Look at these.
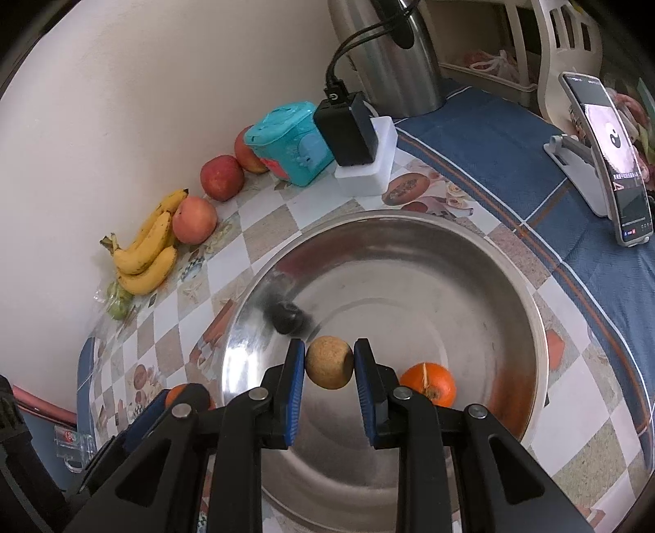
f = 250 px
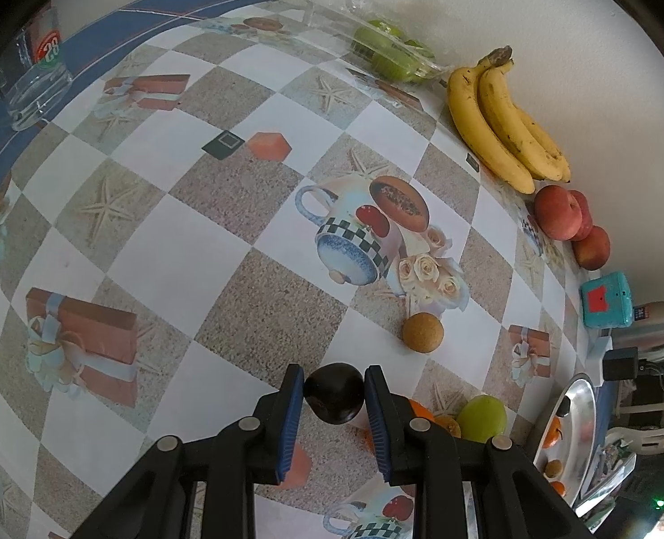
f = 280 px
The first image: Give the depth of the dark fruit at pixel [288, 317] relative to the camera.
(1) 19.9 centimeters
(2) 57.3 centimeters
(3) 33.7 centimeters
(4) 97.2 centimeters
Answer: 1
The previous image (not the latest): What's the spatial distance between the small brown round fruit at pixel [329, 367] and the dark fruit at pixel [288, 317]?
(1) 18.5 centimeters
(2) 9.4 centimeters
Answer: 2
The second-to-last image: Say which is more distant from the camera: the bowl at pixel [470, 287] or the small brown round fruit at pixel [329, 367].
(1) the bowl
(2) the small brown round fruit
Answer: 1
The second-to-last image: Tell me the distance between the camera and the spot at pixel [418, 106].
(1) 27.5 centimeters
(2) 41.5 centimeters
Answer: 1
